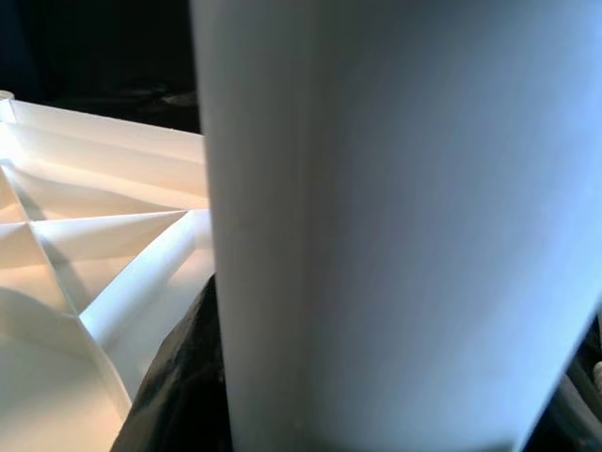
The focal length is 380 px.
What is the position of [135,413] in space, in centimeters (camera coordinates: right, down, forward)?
(-2.6, 3.1, 6.0)

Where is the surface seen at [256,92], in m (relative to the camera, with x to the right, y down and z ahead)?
(-0.007, -0.019, 0.056)

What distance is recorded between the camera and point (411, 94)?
4.6 cm

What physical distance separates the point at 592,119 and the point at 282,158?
41mm

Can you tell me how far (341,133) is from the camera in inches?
1.94

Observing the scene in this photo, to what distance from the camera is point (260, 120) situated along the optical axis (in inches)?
2.22

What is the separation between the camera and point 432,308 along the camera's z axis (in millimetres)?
54

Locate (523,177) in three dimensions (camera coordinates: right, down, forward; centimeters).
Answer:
(2.9, -0.6, 5.0)

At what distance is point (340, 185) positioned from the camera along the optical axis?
0.051m

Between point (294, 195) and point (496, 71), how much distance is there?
0.097 ft

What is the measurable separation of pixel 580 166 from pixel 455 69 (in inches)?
0.91

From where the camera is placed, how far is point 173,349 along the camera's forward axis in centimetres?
6.5

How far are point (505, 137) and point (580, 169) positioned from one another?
0.013m

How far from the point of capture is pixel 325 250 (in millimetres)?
55

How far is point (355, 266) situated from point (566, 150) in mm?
32

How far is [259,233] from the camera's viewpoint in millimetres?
61

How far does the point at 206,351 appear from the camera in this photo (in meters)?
0.063

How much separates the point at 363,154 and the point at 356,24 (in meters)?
0.015
